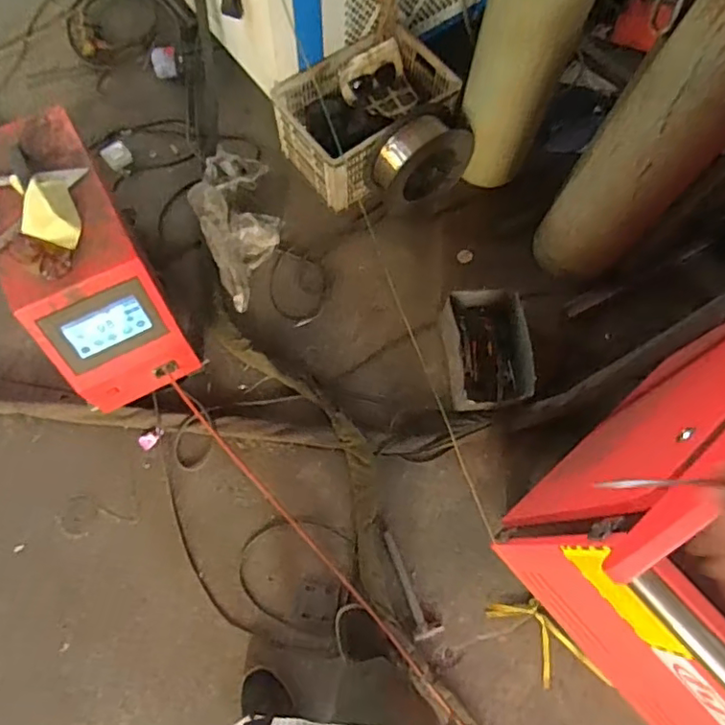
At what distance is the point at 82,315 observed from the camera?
1.13 meters

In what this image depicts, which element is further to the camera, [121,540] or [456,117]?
[456,117]

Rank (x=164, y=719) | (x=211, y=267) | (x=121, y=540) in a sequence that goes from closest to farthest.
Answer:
(x=164, y=719)
(x=121, y=540)
(x=211, y=267)

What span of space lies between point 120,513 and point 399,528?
2.202 feet

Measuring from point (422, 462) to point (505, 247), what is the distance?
655 millimetres

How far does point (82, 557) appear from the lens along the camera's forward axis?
132.1 cm

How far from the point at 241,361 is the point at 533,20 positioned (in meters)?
1.01

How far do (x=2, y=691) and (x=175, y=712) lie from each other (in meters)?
0.37

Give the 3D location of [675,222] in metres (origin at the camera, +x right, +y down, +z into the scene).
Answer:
(0.786, -0.353, 1.418)

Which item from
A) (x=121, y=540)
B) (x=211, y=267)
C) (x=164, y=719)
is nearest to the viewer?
(x=164, y=719)

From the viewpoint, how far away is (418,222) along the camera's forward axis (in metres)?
1.63

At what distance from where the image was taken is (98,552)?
1326mm

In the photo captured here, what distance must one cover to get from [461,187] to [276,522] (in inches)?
41.23

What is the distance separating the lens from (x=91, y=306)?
1137 mm

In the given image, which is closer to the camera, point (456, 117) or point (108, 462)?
point (108, 462)

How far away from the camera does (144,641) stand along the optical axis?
1.27 meters

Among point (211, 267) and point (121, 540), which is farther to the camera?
point (211, 267)

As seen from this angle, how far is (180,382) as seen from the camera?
1393mm

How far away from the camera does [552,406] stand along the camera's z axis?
1376mm

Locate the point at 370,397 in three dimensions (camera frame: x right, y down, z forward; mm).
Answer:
(21, 89, 1437)

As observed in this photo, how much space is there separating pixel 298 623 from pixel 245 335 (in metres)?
0.71

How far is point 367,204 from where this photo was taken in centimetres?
159.8

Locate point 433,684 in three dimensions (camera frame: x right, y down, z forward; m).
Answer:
(0.156, 0.704, 1.236)
